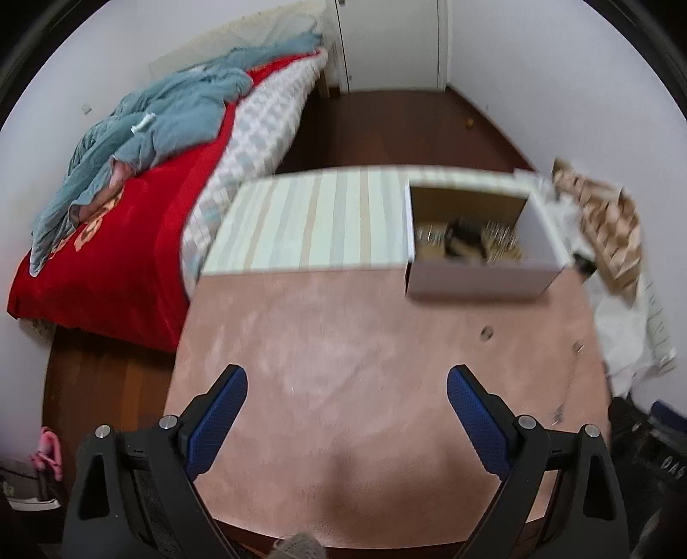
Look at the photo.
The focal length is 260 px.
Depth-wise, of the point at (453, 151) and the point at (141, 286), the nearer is the point at (141, 286).
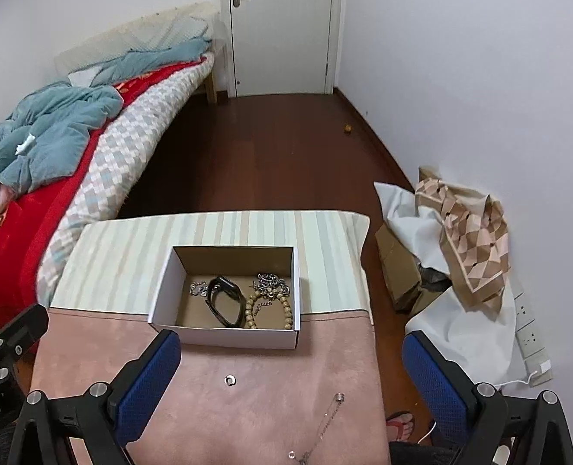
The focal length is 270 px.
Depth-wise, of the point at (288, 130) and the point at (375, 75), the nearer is the point at (375, 75).
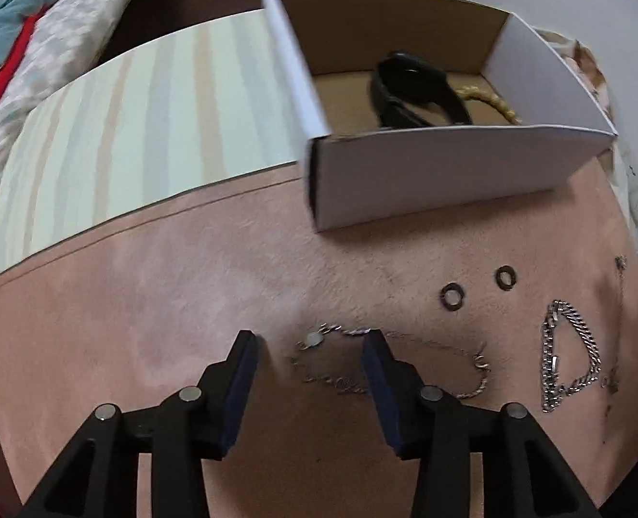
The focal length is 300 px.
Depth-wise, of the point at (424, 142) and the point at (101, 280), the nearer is the point at (424, 142).
